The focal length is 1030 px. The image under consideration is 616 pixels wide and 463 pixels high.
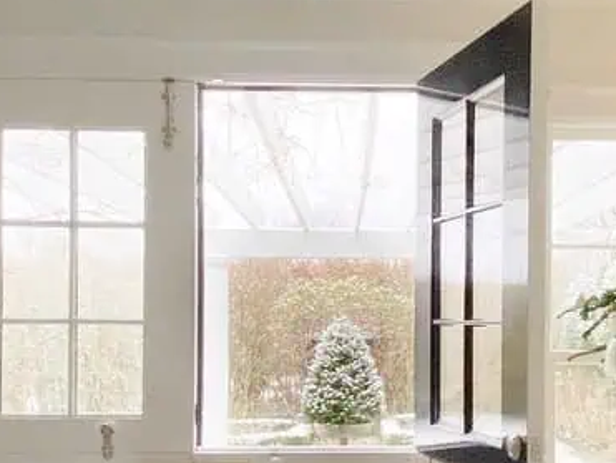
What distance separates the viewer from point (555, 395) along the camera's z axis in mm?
2949

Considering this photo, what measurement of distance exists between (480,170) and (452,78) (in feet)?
0.90

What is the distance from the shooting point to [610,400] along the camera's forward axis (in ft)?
9.54

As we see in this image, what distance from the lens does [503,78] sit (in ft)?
7.57

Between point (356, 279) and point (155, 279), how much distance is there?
5.83 ft

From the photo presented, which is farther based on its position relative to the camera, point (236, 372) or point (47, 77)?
point (236, 372)

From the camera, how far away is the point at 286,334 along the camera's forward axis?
4.58m

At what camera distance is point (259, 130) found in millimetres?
4462

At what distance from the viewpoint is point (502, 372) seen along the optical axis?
227 cm

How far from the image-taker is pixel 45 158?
3027 mm

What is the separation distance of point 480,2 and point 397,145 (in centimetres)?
143

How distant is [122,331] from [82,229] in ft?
1.02

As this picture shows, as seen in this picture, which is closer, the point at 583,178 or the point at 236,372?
the point at 583,178

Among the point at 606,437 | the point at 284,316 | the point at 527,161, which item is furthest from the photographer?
the point at 284,316

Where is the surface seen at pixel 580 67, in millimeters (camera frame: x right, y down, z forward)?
(773, -464, 2919)

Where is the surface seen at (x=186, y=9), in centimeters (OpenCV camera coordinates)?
(-34, -63, 300)

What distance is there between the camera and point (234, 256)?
4718 mm

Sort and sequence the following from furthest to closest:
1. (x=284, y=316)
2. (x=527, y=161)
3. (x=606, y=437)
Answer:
(x=284, y=316) → (x=606, y=437) → (x=527, y=161)

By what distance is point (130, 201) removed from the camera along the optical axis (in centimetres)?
301

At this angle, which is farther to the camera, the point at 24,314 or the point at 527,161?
the point at 24,314

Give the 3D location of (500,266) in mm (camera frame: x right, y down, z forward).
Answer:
(437, 80, 2319)

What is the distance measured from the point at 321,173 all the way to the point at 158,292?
1.86 meters

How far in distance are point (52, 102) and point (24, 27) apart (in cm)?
22
